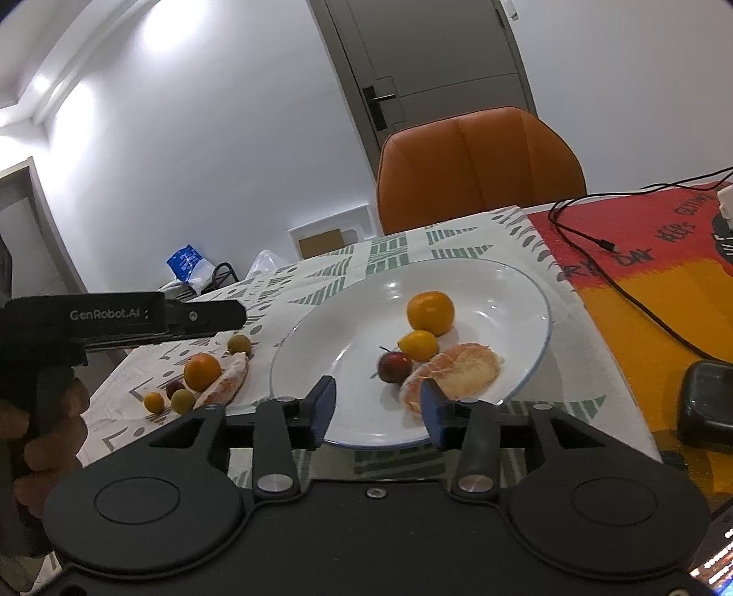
Where along the depth axis is the peeled pomelo segment at <463, 372>, counting from the camera?
A) 7.6 cm B) 21.2 cm C) 35.4 cm D) 12.7 cm
Answer: B) 21.2 cm
distance from camera to the white plate at <513, 294>?
A) 43.6 cm B) 24.6 cm C) 7.9 cm D) 13.9 cm
Answer: B) 24.6 cm
Tell me the distance between the camera and the dark plum at <393, 366>.
A) 23.3 cm B) 37.8 cm C) 61.3 cm
Answer: A) 23.3 cm
Which object has the greater depth, the red-orange mat at <651, 294> or the tiny citrus at <154, 402>?
A) the red-orange mat B) the tiny citrus
Answer: B) the tiny citrus
Tell me the distance between the small yellow citrus at <418, 345> and the white plate at <513, 294>.
A) 3.8 cm B) 8.3 cm
Answer: B) 8.3 cm
Am I right that the small yellow citrus at <418, 345> is closer to the camera than the point at <460, 45>, or not?
A) No B) Yes
Answer: B) Yes
What's the camera depth reading for the point at <385, 210>?
A) 69.5 cm B) 143.0 cm
Answer: A) 69.5 cm
How much distance separates the camera from the point at <387, 229>?
A) 33.2 cm B) 69.7 cm
Answer: B) 69.7 cm
